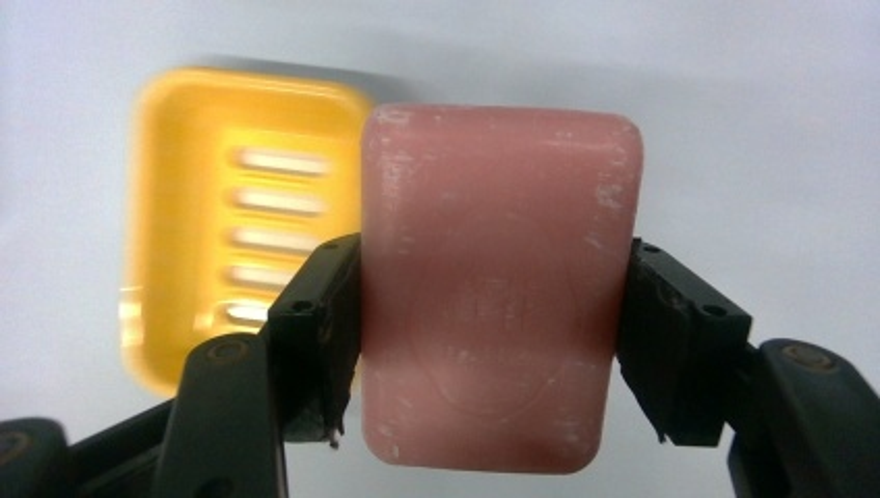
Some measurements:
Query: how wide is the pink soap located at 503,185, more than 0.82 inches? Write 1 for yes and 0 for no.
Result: 1
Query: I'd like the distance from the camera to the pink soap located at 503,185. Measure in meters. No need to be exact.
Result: Close to 0.07 meters.
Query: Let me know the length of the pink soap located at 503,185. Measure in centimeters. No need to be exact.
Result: Best guess, 7 centimeters.
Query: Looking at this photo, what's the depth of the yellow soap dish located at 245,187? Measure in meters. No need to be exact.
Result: The camera is 0.19 meters from the yellow soap dish located at 245,187.
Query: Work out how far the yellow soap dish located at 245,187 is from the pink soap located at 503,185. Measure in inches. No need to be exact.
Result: approx 6 inches
